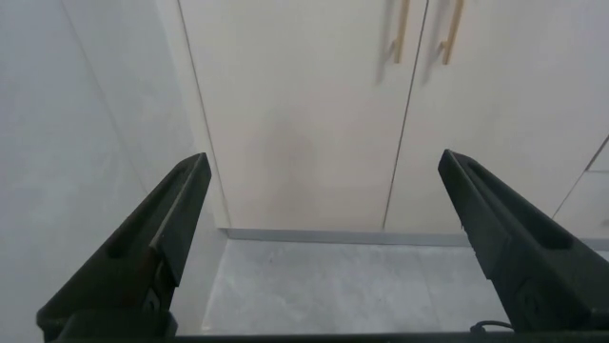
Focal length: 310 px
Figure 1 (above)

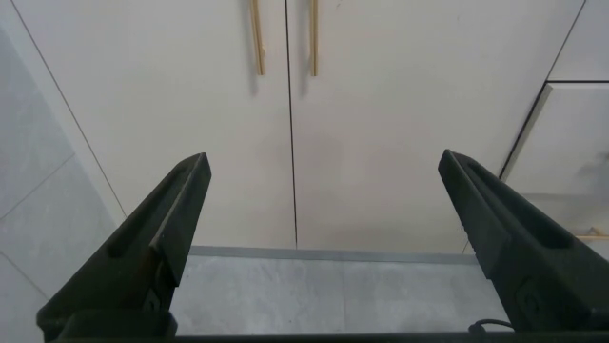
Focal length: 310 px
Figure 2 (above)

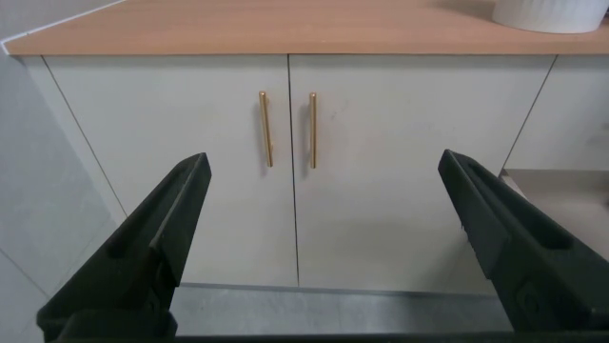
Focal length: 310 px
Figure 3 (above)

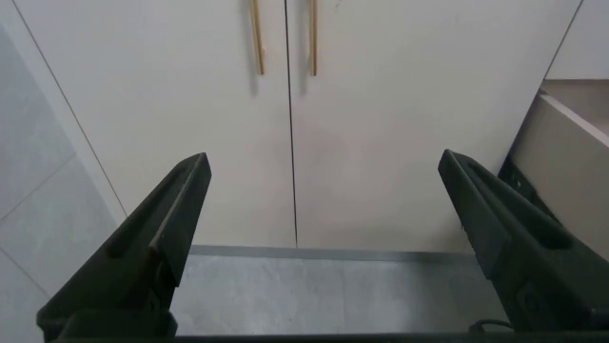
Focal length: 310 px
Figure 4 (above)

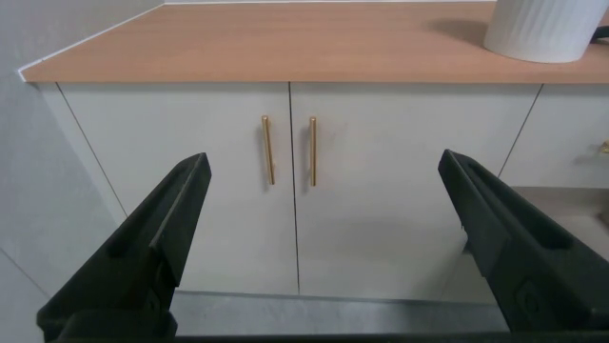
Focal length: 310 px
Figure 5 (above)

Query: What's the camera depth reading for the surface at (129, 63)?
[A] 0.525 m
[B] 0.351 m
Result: A
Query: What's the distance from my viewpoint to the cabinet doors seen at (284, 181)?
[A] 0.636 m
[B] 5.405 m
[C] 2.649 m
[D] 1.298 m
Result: A
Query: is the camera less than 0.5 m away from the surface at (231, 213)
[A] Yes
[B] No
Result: B
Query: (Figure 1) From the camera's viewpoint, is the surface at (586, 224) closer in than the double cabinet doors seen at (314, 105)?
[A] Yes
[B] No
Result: B
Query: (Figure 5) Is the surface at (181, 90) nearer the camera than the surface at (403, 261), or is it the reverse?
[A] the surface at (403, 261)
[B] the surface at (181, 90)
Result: B
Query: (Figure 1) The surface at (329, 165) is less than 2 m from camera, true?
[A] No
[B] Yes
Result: B
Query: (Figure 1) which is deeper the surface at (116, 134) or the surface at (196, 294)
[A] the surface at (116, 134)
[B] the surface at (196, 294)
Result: B
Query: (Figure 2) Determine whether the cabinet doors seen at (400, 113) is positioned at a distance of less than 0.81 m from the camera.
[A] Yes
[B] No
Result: A
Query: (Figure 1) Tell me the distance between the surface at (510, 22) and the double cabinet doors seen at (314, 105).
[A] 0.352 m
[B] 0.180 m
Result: A
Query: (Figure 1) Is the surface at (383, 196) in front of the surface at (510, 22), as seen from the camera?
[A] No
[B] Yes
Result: A
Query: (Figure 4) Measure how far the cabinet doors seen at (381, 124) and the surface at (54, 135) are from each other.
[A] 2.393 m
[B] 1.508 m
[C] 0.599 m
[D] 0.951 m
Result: C
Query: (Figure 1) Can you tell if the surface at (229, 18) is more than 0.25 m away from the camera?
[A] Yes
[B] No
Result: A
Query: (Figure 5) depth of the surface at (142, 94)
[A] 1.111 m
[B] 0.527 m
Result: B
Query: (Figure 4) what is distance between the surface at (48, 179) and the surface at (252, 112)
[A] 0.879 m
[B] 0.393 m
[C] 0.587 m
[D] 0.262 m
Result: B
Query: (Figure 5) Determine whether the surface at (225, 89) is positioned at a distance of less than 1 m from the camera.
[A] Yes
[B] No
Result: A
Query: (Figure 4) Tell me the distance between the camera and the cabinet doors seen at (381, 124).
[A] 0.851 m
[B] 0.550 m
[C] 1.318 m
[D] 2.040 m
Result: B
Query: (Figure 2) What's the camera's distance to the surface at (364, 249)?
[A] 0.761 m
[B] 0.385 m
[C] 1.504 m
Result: A
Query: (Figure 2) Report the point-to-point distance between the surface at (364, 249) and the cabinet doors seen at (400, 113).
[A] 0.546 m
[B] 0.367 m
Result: B
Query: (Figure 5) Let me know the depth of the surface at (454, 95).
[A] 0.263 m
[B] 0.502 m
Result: B
